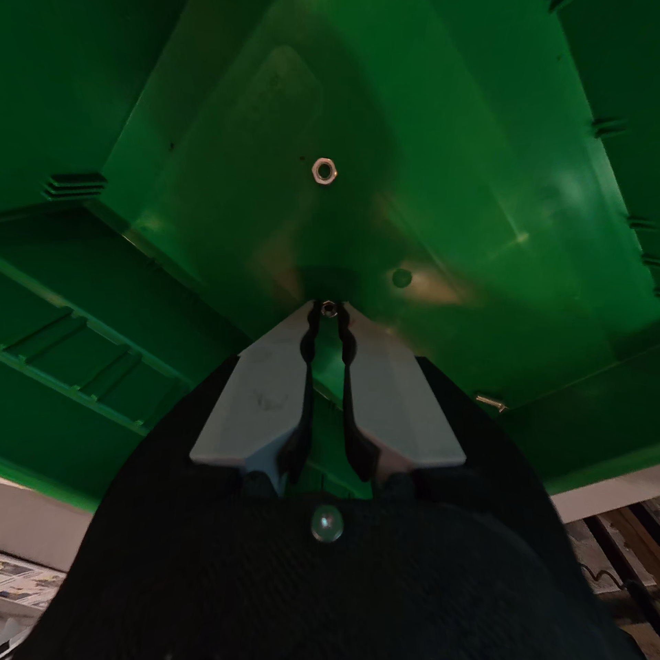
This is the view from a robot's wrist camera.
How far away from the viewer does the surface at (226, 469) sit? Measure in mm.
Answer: Approximately 62 millimeters.
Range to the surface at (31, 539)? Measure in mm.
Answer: About 380 millimeters from the camera.
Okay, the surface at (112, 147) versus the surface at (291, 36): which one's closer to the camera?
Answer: The surface at (291, 36) is nearer the lens.
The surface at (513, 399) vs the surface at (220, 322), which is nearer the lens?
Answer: the surface at (220, 322)
